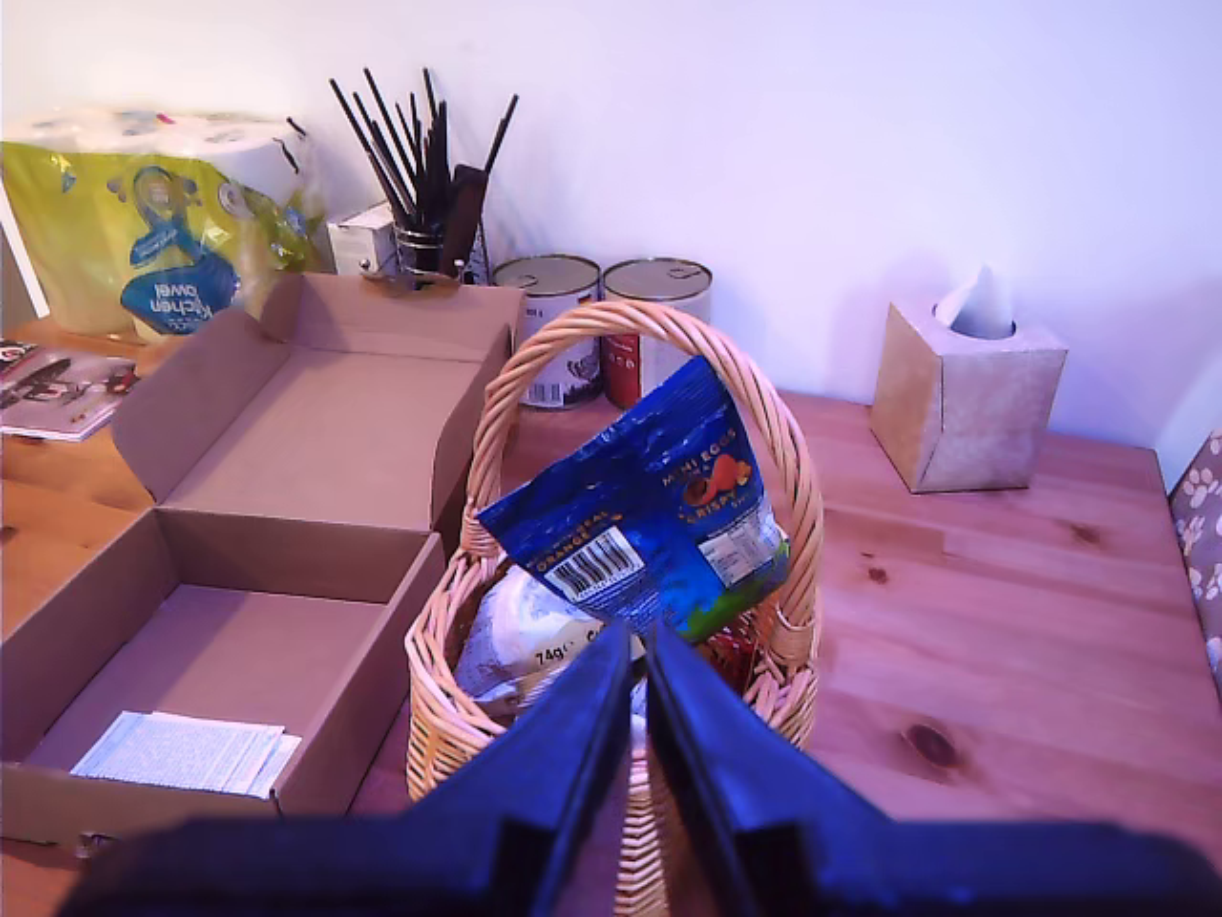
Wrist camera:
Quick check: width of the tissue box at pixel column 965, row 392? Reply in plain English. Close to 5.4 inches.
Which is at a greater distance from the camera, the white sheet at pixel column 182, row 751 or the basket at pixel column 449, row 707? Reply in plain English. The white sheet is further away.
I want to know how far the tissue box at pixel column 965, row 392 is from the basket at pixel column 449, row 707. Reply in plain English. 18.0 inches or so.
